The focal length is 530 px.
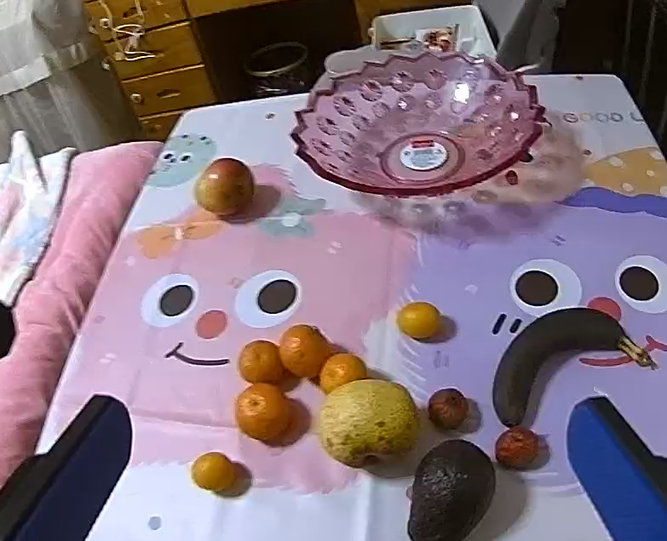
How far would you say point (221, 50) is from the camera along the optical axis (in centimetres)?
160.0

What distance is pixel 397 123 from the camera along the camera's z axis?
0.637m

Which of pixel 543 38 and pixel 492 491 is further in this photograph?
pixel 543 38

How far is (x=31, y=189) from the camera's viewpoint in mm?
973

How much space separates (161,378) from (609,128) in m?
0.592

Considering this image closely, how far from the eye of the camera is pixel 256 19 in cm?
178.5

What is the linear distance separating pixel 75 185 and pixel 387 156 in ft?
2.286

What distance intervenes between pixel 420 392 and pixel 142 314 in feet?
1.001

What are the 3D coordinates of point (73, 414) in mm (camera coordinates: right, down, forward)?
(-264, 148, 469)

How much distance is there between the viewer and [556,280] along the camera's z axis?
1.488 ft

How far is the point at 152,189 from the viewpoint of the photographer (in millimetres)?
676

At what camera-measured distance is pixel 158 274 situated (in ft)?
1.861

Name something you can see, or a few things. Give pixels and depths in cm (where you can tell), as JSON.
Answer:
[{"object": "blackened banana", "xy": [549, 345], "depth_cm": 39.3}, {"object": "dark avocado", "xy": [451, 494], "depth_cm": 31.2}, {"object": "pink glass bowl", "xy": [421, 135]}, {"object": "red apple", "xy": [225, 186], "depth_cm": 56.5}, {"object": "smaller orange", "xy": [214, 471], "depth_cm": 38.0}, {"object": "yellow pear-like fruit", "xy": [370, 420], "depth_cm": 34.3}]

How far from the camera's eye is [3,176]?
1.046 metres

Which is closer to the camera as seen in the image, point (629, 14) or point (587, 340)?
point (587, 340)

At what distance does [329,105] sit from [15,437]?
645 millimetres

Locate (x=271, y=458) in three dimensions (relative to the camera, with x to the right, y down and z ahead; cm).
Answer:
(-5.1, 15.4, 40.5)

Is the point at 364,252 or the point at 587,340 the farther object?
the point at 364,252
